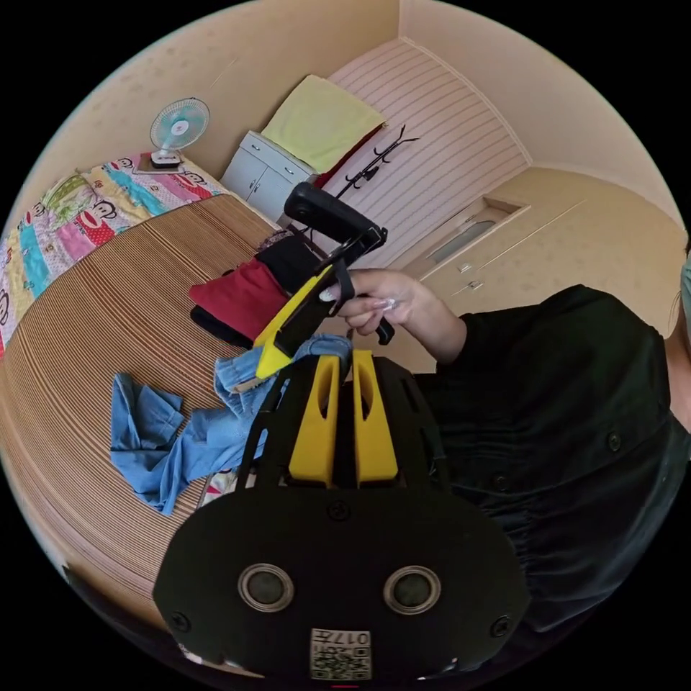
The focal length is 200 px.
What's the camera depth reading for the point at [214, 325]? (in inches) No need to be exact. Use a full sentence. The estimated depth of the point at [214, 325] from the camera is 17 inches.
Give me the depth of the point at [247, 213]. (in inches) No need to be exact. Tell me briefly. The depth of the point at [247, 213] is 30 inches.
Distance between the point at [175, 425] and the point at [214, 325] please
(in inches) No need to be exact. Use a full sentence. The actual distance between the point at [175, 425] and the point at [214, 325] is close to 10 inches.
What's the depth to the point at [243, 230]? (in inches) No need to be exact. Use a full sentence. The estimated depth of the point at [243, 230] from the camera is 27 inches.
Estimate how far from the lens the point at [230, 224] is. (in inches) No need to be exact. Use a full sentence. The camera is separated from the point at [230, 224] by 26 inches.
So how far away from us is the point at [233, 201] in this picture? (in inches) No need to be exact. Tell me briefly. The depth of the point at [233, 201] is 29 inches.
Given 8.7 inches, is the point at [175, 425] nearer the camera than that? no
